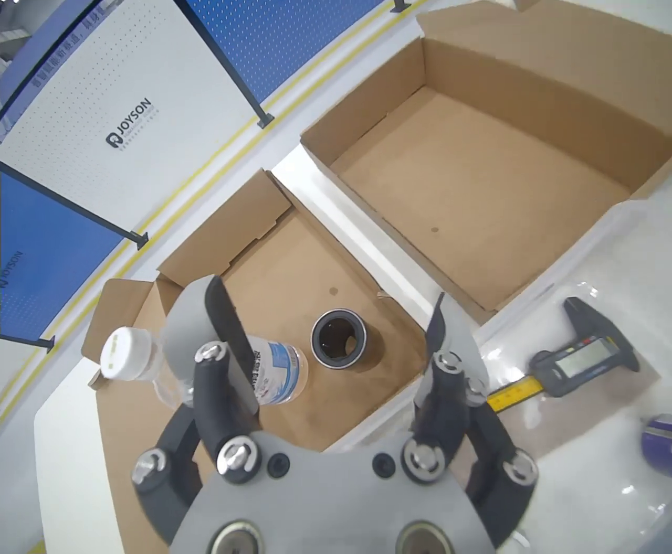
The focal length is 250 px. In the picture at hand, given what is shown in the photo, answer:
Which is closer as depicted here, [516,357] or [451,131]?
[516,357]

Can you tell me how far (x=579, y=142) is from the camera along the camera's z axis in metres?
0.234

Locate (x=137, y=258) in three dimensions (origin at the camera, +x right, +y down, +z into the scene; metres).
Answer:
(-1.623, -0.248, 2.048)

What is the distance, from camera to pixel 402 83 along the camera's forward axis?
343 millimetres

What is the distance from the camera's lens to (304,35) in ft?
5.921

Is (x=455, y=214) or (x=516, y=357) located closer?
(x=516, y=357)

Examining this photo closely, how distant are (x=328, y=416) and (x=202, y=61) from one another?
7.590 ft

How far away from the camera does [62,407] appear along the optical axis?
45.0 centimetres

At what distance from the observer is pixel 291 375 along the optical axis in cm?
24.2

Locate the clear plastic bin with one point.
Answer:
(579, 440)

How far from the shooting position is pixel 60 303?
214.8cm

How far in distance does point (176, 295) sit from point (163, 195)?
87.89 inches

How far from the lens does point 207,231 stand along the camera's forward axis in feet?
1.121

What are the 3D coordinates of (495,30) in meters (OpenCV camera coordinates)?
(0.213, -0.334, 0.293)

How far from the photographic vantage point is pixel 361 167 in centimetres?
35.4

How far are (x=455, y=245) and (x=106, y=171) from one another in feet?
7.934

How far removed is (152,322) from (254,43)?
225.4cm

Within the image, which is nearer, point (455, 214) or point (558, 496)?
point (558, 496)
